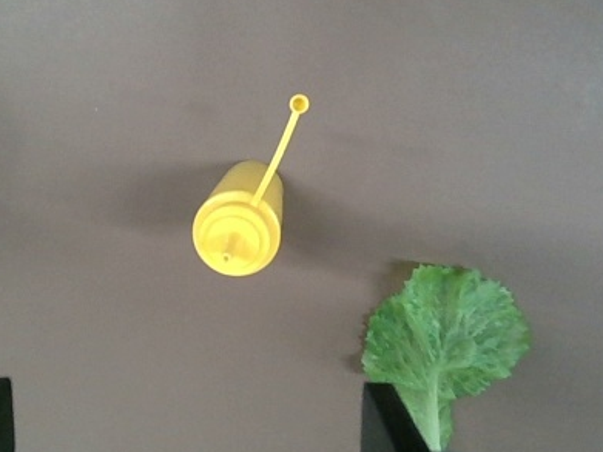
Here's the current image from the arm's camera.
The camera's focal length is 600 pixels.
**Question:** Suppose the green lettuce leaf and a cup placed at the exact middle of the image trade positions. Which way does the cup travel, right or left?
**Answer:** Right.

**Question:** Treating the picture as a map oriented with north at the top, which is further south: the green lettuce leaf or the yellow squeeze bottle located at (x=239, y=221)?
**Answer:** The green lettuce leaf.

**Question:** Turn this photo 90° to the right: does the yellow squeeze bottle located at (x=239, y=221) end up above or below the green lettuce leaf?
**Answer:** Above.

